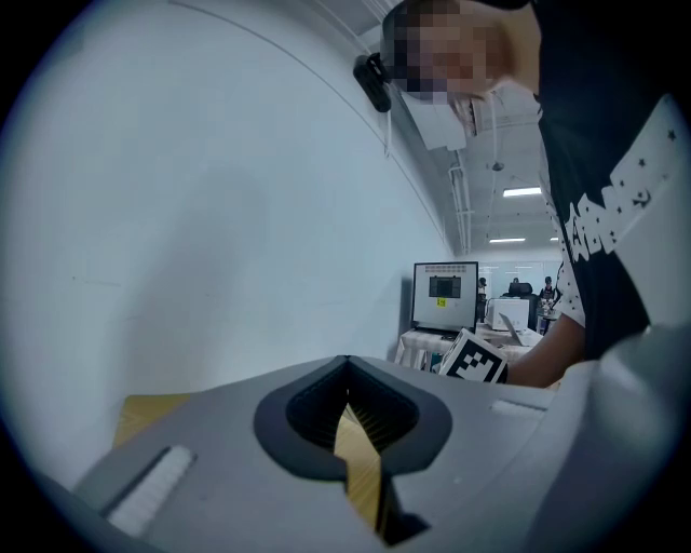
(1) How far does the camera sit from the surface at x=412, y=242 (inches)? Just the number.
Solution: 55.1
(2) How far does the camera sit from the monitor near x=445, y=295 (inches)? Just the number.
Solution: 35.9
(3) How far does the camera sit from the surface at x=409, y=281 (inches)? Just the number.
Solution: 51.1
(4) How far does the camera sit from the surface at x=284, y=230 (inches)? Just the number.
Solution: 18.9
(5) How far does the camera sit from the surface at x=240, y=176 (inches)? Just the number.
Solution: 14.3
